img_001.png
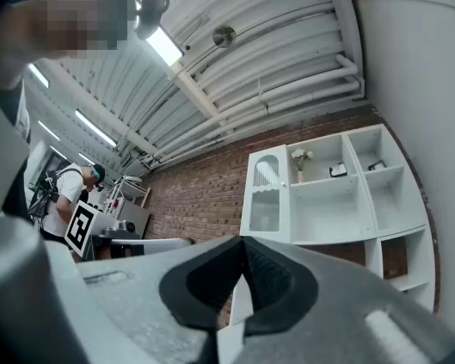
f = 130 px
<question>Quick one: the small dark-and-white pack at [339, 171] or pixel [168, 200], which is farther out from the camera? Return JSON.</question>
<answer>{"result": "pixel [168, 200]"}</answer>
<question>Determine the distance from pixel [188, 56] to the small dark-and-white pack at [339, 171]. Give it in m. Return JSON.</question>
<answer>{"result_m": 1.97}</answer>
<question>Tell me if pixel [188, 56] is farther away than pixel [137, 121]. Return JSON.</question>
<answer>{"result": false}</answer>
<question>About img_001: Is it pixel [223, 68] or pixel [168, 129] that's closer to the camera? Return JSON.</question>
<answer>{"result": "pixel [223, 68]"}</answer>
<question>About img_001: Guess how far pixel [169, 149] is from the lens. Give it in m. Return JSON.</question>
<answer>{"result_m": 2.55}</answer>
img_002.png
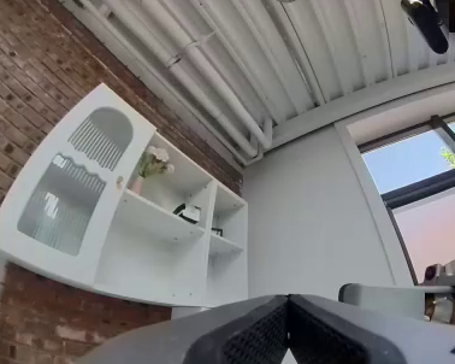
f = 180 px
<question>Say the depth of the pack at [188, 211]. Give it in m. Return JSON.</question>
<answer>{"result_m": 0.83}</answer>
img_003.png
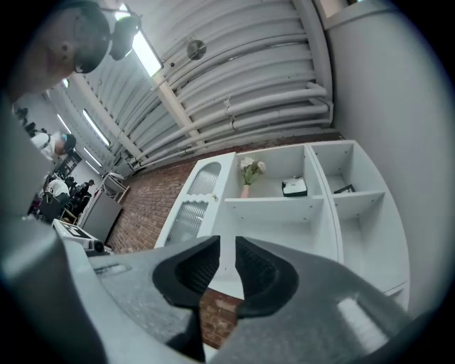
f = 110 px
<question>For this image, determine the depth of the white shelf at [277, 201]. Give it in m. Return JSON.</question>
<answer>{"result_m": 0.38}</answer>
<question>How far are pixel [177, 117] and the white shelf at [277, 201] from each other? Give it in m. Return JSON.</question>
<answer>{"result_m": 1.76}</answer>
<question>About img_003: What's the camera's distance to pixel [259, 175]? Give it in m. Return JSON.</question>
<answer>{"result_m": 0.63}</answer>
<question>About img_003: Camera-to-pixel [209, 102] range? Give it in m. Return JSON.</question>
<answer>{"result_m": 1.34}</answer>
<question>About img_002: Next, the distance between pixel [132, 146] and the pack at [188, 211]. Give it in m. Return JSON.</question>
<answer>{"result_m": 0.35}</answer>
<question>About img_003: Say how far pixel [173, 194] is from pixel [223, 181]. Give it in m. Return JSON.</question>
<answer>{"result_m": 1.03}</answer>
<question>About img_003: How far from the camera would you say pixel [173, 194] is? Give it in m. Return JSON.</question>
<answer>{"result_m": 1.28}</answer>
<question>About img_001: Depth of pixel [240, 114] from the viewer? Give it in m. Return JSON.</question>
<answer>{"result_m": 1.52}</answer>
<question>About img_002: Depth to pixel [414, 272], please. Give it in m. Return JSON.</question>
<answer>{"result_m": 0.68}</answer>
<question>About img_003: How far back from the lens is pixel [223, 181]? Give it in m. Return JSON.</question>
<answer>{"result_m": 0.53}</answer>
